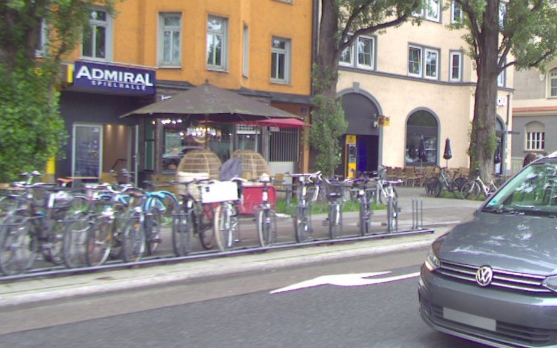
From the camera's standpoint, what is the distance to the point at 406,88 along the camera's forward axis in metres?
29.1

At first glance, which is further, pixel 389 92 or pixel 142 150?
pixel 389 92

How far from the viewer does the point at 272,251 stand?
29.2 ft

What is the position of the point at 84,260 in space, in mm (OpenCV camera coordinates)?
(-2383, 1025, 7552)

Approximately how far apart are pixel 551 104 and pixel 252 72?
27.3m

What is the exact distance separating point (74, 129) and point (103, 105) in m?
1.18

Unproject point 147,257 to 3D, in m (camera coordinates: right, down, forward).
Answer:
(-1.75, 1.08, 8.18)

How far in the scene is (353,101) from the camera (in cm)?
2711

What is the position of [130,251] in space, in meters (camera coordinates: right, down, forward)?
(-1.89, 0.96, 7.82)

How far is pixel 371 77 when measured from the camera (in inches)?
1085

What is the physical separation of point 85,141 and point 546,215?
58.3ft

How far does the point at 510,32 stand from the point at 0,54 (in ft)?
51.9

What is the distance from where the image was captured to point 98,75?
1861cm

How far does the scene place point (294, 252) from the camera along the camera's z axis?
349 inches

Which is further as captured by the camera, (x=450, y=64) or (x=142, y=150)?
(x=450, y=64)

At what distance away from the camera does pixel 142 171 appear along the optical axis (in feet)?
68.0

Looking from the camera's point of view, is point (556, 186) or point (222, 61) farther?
point (222, 61)

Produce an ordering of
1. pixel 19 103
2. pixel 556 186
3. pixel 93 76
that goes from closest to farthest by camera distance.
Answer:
pixel 556 186 → pixel 19 103 → pixel 93 76

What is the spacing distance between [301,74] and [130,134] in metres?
7.93

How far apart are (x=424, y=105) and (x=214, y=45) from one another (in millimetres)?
11187

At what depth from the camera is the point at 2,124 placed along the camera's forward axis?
36.7ft

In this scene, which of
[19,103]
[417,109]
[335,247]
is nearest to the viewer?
[335,247]

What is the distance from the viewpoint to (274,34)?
24493 mm
